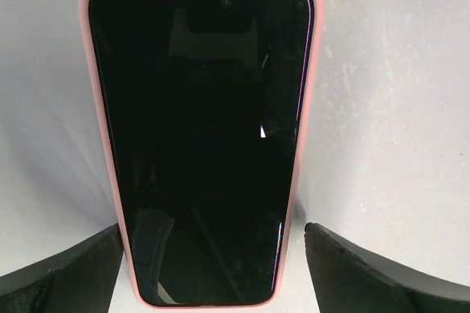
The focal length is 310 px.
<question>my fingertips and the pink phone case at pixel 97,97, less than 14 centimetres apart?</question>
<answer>Yes.</answer>
